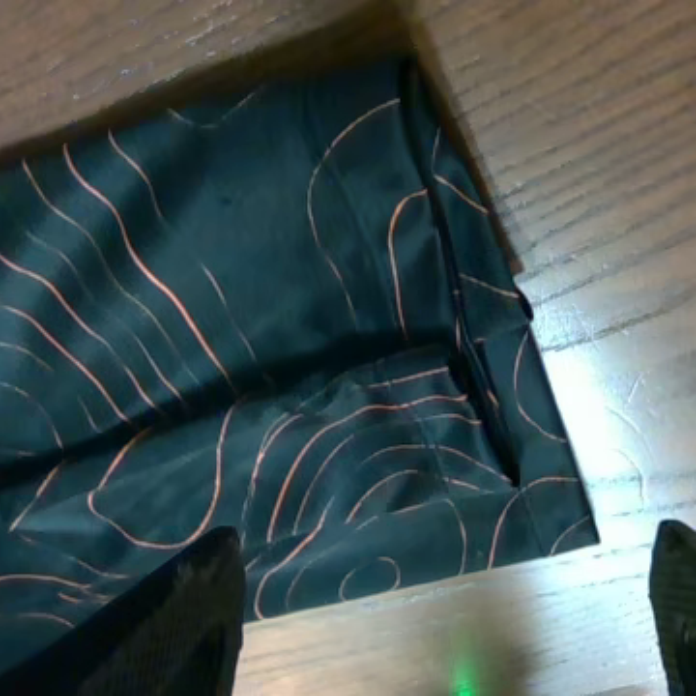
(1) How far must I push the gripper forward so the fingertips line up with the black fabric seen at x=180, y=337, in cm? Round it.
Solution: Around 9 cm
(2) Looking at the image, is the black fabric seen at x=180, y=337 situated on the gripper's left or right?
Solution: Left
